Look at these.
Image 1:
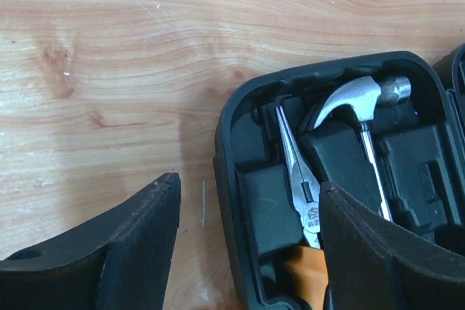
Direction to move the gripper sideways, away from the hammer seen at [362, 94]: left.
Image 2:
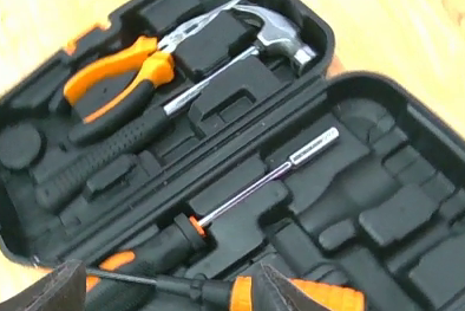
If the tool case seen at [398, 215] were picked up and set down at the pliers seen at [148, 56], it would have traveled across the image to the left.
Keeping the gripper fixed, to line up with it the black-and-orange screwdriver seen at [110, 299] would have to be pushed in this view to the right.
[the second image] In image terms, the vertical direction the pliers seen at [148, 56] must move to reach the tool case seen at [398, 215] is down.
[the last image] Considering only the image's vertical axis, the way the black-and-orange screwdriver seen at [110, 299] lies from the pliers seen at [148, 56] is down.
